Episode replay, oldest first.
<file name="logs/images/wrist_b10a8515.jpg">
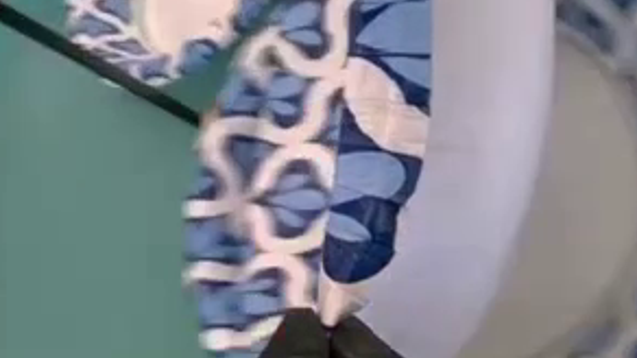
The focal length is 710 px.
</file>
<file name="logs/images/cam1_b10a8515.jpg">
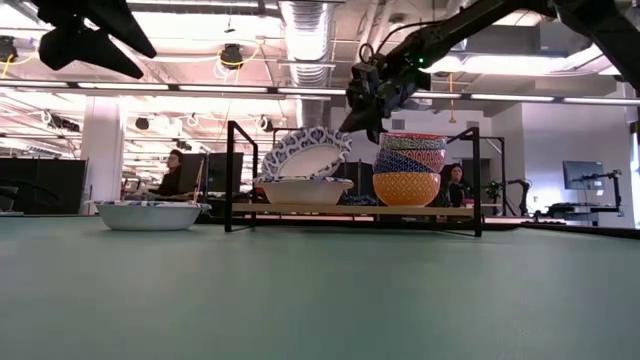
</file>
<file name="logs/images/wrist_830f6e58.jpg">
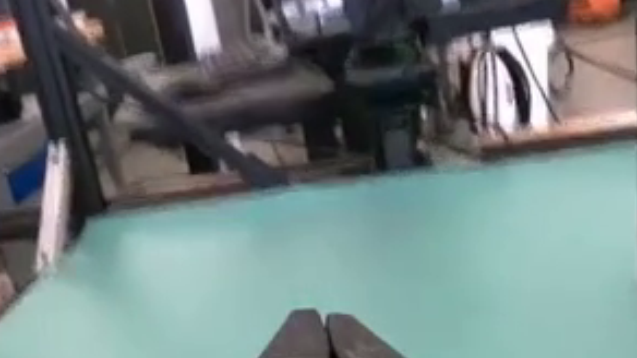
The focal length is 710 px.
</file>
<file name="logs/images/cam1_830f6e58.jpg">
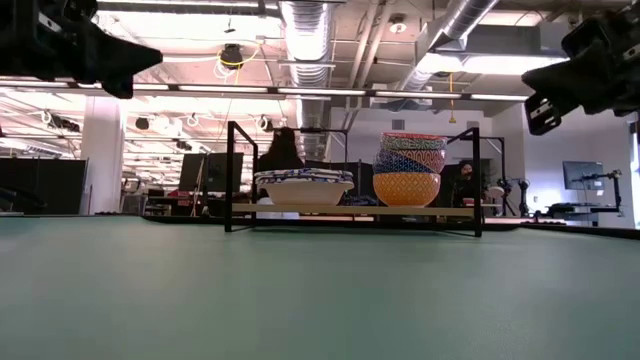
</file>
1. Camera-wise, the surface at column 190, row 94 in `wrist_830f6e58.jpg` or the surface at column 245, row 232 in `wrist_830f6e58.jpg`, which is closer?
The surface at column 245, row 232 in `wrist_830f6e58.jpg`
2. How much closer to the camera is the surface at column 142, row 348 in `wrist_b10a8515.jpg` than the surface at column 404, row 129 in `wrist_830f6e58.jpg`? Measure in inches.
15.5 inches
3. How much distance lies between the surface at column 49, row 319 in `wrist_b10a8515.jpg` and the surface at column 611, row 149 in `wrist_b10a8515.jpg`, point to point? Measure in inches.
About 14.0 inches
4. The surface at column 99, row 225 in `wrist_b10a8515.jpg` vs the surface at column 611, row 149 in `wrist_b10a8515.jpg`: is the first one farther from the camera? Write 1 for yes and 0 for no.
1
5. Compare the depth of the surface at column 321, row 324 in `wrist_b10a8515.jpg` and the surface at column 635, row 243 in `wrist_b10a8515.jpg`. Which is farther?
The surface at column 635, row 243 in `wrist_b10a8515.jpg`
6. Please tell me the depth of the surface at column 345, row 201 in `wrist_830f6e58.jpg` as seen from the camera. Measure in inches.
About 30.6 inches
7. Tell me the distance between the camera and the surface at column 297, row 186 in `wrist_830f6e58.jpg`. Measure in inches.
About 32.8 inches
